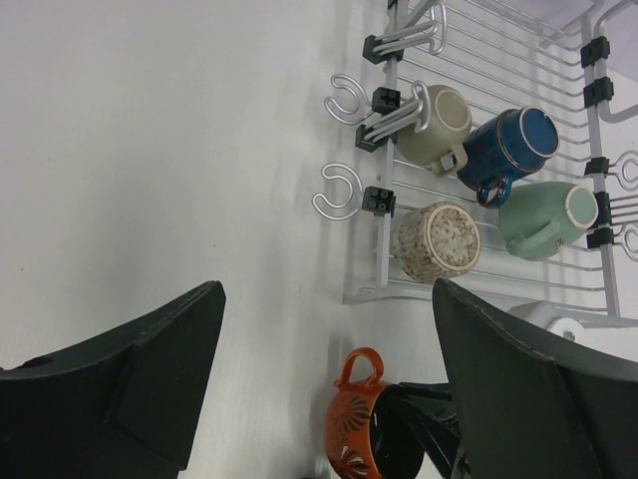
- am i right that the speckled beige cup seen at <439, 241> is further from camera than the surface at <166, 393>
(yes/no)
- yes
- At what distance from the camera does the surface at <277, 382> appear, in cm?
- 33.6 cm
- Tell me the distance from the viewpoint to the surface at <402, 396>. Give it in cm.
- 30.2 cm
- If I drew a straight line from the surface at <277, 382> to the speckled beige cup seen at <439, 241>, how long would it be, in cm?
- 18.3 cm
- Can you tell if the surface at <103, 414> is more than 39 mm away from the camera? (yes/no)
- yes
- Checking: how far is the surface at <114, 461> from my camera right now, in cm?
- 7.7 cm
